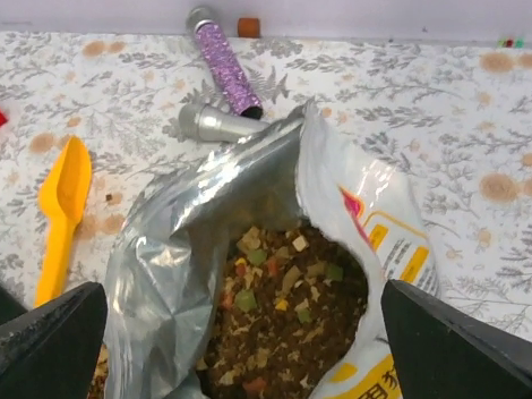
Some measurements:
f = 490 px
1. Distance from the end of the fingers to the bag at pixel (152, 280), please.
0.186 metres.
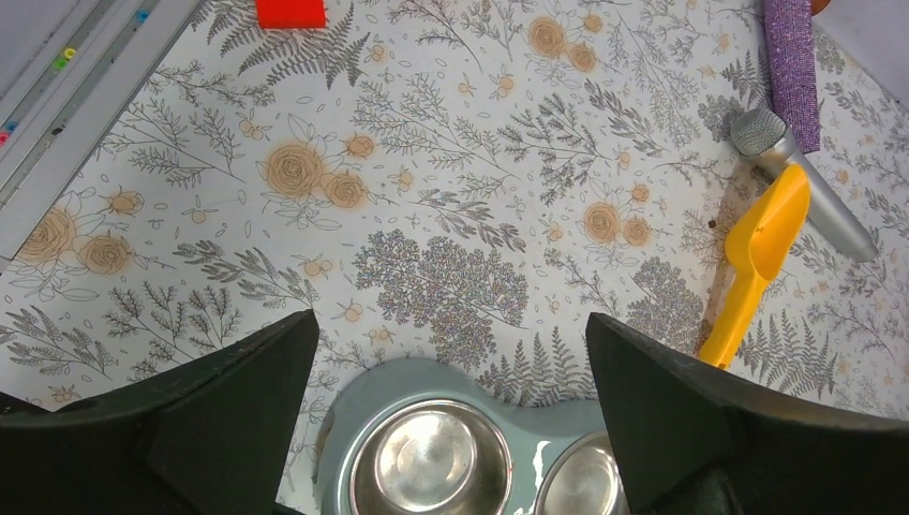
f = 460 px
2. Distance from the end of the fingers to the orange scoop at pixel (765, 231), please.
0.425 metres.
